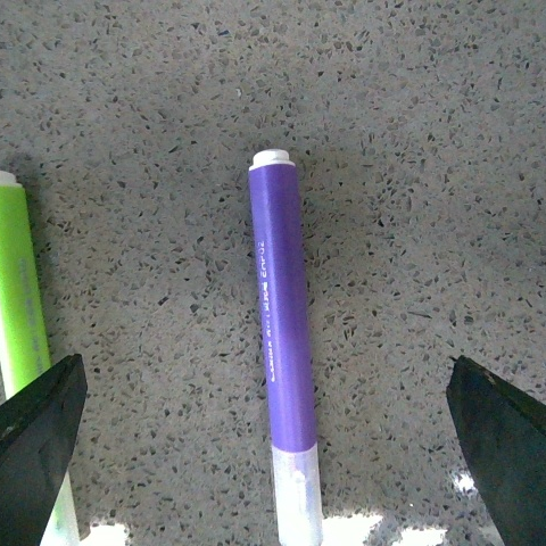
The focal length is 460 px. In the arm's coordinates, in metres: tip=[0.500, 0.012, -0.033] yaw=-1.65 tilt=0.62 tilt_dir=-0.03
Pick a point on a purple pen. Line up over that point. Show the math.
Purple pen: at (272, 175)
Where the gripper would land: (251, 358)
Gap right in the image ≈ 0.005 m
Gap up in the image ≈ 0.058 m
Image right, in the arm's axes = (cos(yaw), sin(yaw)) = (cos(-1.65), sin(-1.65)) = (-0.079, -0.997)
Image up, in the arm's axes = (-sin(yaw), cos(yaw)) = (0.997, -0.079)
Move = gap right × image right + gap up × image up = 0.005 × (-0.079, -0.997) + 0.058 × (0.997, -0.079) = (0.057, -0.010) m
Goal = tip + move = (0.500, 0.012) + (0.057, -0.010) = (0.557, 0.002) m
Distance to move = √(0.057² + (-0.010)²) = 0.058 m
Already lined up (within 0.02 m)? 0.058 ≥ 0.02, so no
